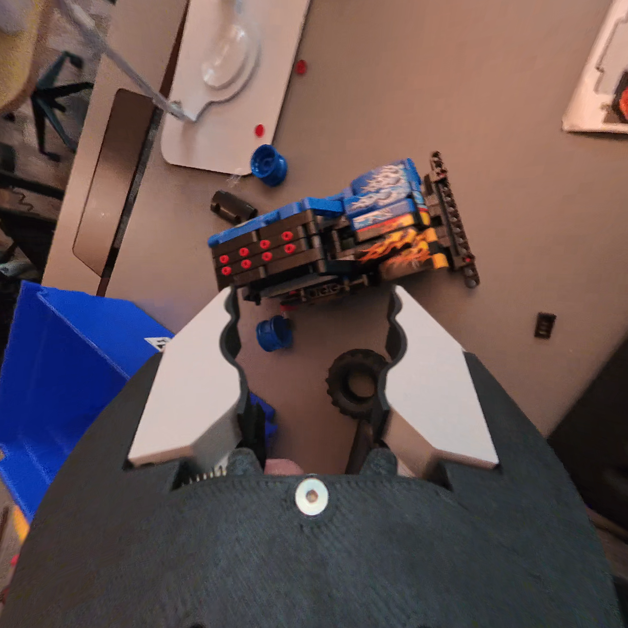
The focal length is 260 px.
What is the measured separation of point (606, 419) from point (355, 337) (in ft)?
0.53

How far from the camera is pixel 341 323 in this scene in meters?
0.24

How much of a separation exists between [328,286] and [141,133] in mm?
365

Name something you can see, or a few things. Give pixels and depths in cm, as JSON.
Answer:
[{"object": "truck", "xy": [340, 234], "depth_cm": 17.5}, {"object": "desk", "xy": [442, 102], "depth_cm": 20.5}]

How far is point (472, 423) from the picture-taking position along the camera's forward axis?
0.07 metres

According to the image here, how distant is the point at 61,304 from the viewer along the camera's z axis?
0.26 m

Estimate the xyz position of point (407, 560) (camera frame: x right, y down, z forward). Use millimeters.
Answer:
(15, 39, 42)

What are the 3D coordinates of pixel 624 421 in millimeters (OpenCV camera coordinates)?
(176, 61, 149)

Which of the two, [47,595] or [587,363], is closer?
[47,595]

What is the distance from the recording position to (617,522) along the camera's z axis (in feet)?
0.49

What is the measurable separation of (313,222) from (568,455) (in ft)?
0.69

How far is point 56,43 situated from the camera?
184.3cm

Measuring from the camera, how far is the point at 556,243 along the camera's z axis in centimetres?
17.6

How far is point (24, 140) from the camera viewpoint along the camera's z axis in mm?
2053

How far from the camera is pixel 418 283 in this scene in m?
0.21

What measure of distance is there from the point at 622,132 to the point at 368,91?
178mm

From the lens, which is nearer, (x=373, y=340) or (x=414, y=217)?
(x=414, y=217)

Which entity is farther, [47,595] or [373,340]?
[373,340]
